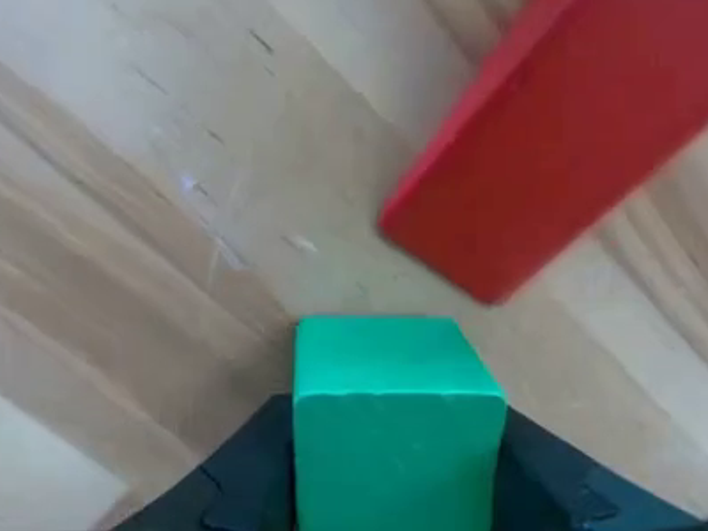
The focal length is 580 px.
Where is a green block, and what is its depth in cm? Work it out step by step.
Location: (397, 392)
Endpoints: (294, 437), (500, 437)
Apparent size = 500 - 294 = 206 px
True size ≈ 3.0 cm
Depth = focal length · true size / apparent size = 580 · 3.0 / 206 = 8.4 cm
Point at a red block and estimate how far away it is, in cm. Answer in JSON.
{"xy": [615, 73], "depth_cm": 8.1}
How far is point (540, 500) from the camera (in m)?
0.07
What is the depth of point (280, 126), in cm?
10.1
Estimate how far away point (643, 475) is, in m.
0.13
